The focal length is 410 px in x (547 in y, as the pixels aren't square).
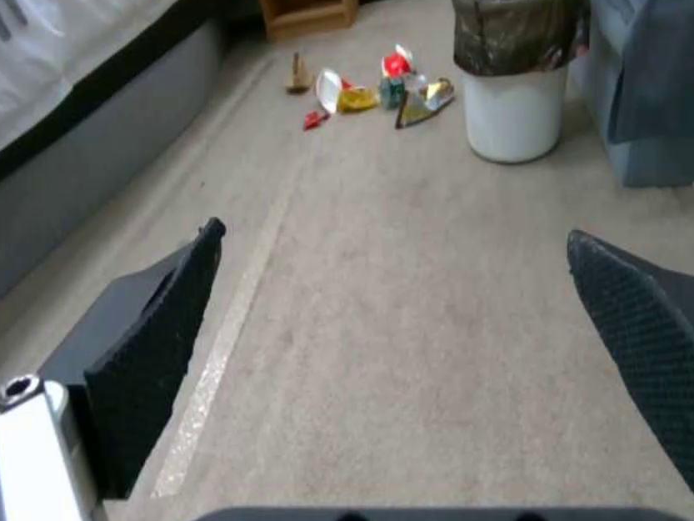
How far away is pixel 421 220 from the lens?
791mm

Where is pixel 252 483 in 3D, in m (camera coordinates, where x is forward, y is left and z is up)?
(0.504, 0.116, -0.205)

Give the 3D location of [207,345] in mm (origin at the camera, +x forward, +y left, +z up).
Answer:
(686, 230, -106)

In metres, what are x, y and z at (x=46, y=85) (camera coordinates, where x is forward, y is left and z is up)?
(0.886, 0.645, 0.282)

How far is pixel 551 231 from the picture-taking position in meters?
0.692

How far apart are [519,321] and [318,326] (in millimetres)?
310

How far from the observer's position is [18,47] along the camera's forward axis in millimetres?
830

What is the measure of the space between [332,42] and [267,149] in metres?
0.735

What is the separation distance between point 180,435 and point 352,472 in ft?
0.829

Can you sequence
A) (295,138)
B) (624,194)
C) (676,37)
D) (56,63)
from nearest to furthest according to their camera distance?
(676,37)
(624,194)
(56,63)
(295,138)

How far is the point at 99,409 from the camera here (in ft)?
0.231

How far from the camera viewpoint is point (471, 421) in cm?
49.8

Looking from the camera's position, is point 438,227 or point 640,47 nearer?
point 640,47

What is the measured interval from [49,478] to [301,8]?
2100 millimetres

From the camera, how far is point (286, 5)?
1.973m

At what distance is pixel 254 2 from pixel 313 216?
5.008 feet

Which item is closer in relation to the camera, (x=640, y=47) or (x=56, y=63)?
(x=640, y=47)

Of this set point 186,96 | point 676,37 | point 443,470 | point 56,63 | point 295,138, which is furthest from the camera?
point 186,96

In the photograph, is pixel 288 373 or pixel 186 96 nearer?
pixel 288 373

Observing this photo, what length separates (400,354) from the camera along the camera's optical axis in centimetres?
59.3

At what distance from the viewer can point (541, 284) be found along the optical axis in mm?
618

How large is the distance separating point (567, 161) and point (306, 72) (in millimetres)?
926

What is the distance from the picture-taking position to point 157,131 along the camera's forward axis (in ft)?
4.208
